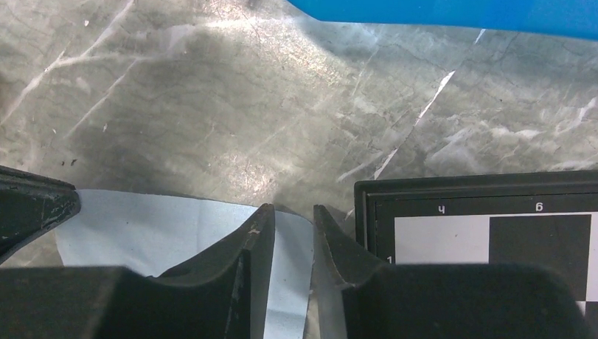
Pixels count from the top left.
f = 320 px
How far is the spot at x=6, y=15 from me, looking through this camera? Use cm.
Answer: I'd estimate 16.0cm.
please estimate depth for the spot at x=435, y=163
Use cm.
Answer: The spot at x=435, y=163 sits about 14.2cm away.
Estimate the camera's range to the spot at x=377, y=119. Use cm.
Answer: Estimated at 14.2cm.
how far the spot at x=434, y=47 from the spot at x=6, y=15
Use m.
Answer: approx 0.206m
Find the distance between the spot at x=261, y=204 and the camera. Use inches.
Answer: That's 6.2in.
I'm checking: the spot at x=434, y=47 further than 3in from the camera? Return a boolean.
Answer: True
